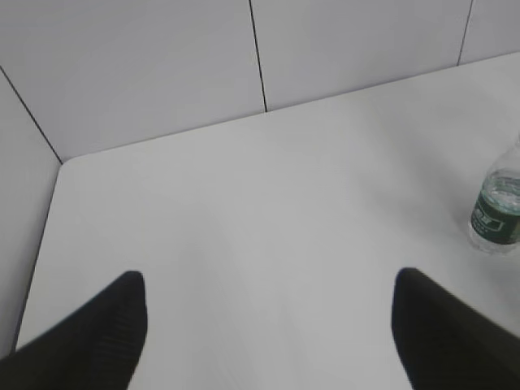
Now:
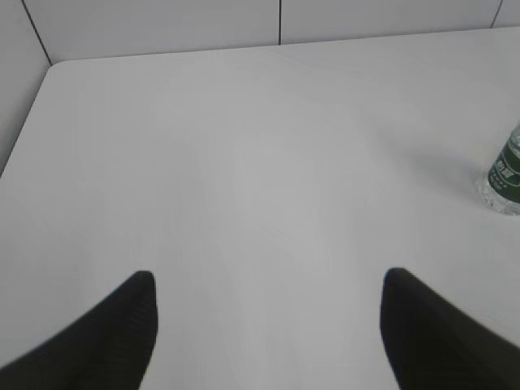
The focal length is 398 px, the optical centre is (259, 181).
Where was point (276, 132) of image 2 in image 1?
[274, 201]
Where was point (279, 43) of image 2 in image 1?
[265, 110]
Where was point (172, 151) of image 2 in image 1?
[183, 233]
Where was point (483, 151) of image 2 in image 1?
[464, 193]
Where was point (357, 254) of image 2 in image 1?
[364, 314]
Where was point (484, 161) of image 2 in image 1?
[467, 203]
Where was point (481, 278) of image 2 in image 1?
hidden
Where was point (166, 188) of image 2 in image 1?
[182, 272]
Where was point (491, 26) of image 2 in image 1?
[458, 63]
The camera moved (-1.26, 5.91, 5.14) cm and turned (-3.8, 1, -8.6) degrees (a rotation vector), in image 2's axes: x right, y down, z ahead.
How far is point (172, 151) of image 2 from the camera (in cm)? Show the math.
Same point in image 1: (183, 233)
Lens distortion: small
Without the rotation = (183, 233) rotated by (3.8, -1, 8.6) degrees = (171, 194)
Disparity in y = 194 − 151 = 43 px
Pixels from centre = 194 − 181 = 13 px
Depth = (focal length × move down − pixels from centre × move ahead) / disparity = (398 × 5.91 − 13 × 5.14) / 43 = (2352.18 − 66.82) / 43 = 2285.36 / 43 = 53.1 cm
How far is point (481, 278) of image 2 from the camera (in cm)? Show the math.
Same point in image 1: hidden, so can't triangulate
Depth ≈ 39.4 cm
